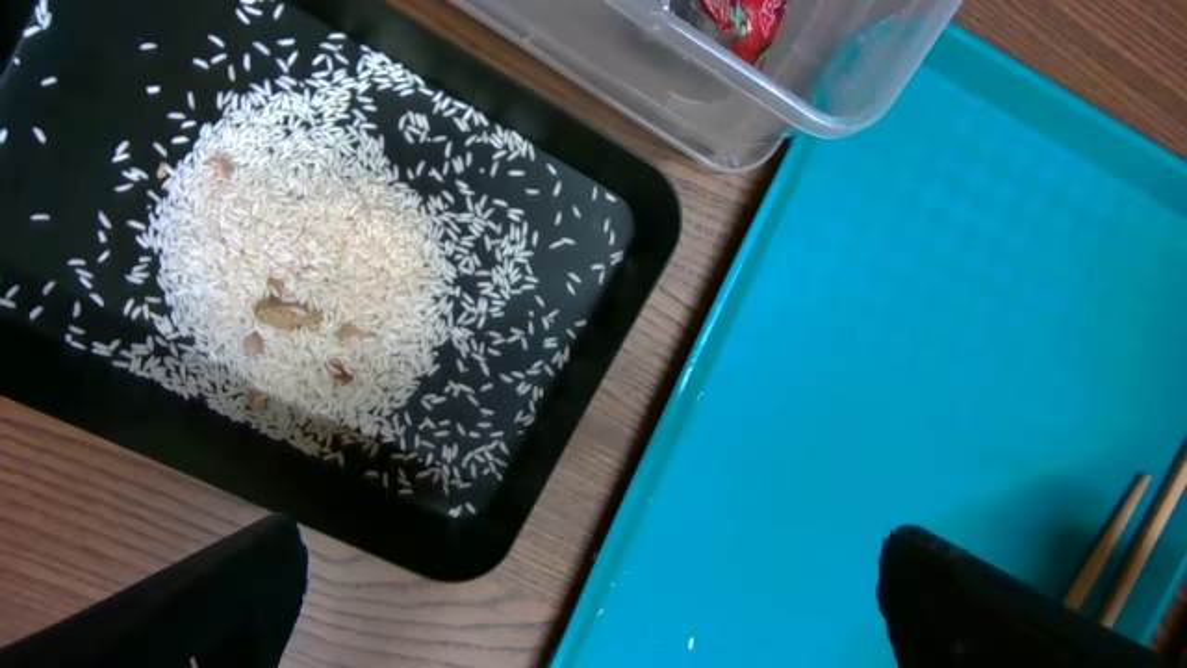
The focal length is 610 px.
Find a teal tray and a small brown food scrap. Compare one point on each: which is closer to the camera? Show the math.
Teal tray: pixel (933, 383), depth ~ 30.1 cm
Small brown food scrap: pixel (282, 314), depth ~ 25.2 cm
Compare the depths: 25.2 < 30.1
Closer: small brown food scrap
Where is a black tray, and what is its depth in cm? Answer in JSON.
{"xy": [56, 379], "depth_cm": 23.6}
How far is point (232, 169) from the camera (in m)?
0.243
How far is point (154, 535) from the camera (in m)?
0.260
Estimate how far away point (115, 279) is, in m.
0.243
